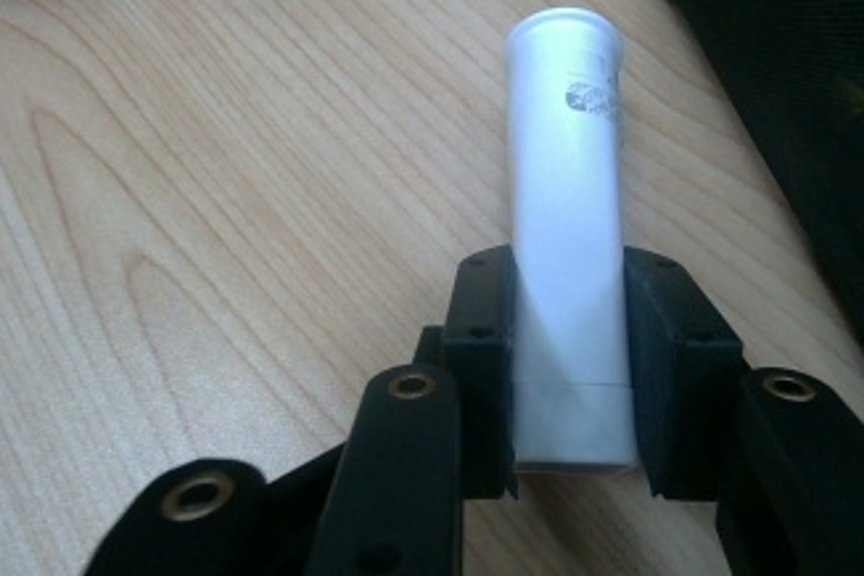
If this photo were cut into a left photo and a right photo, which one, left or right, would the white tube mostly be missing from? left
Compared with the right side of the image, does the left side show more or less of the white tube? less
